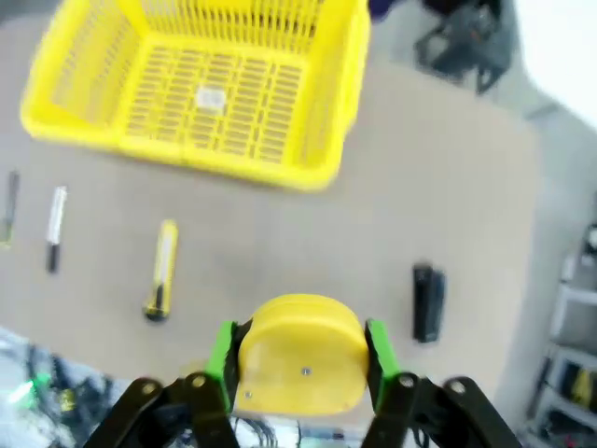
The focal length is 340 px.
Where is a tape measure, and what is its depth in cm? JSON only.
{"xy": [303, 355], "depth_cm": 12.2}
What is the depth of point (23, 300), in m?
0.43
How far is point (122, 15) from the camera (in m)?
0.37
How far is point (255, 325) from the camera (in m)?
0.12
